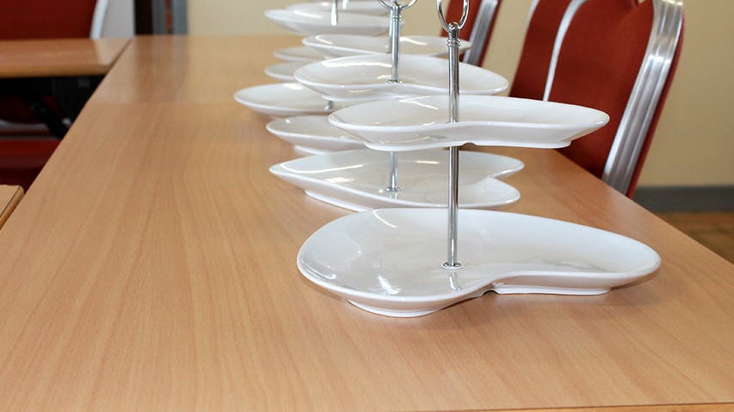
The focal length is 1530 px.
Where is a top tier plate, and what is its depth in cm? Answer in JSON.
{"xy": [472, 123], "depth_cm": 132.5}
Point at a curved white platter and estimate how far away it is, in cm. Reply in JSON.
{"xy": [485, 257], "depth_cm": 145.1}
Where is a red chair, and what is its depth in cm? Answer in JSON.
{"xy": [4, 17], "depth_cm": 363.7}
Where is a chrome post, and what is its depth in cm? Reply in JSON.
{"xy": [452, 108], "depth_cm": 137.3}
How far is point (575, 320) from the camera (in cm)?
134.8
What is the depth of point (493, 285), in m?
1.387
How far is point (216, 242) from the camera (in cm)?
153.6
